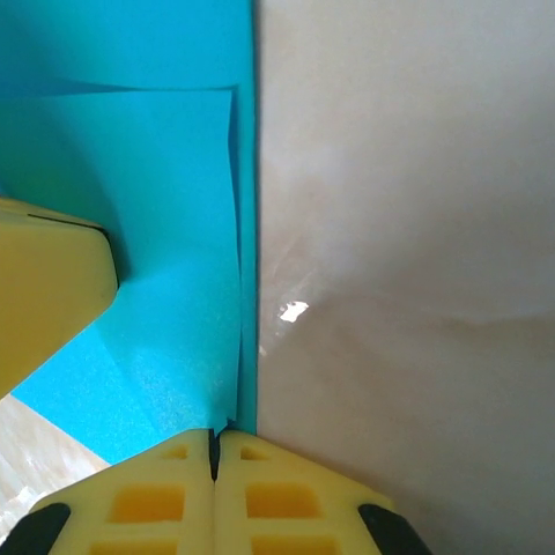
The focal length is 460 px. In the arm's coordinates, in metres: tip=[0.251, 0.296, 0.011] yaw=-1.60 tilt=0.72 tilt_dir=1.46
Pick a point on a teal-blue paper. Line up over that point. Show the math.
Teal-blue paper: at (106, 112)
Spot straight below the gripper: (222, 450)
Gap right in the image ~ -0.025 m
Gap up in the image ~ 0.065 m
Image right, in the arm's axes = (cos(yaw), sin(yaw)) = (cos(-1.60), sin(-1.60)) = (-0.029, -1.000)
Image up, in the arm's axes = (-sin(yaw), cos(yaw)) = (1.000, -0.029)
Move = gap right * image right + gap up * image up = -0.025 * (-0.029, -1.000) + 0.065 * (1.000, -0.029) = (0.066, 0.023) m
New position = tip + move = (0.251, 0.296) + (0.066, 0.023) = (0.317, 0.319) m
Distance to move = sqrt(0.066**2 + 0.023**2) = 0.070 m
Lined up to begin with (within 0.02 m)? 0.070 >= 0.02, so no
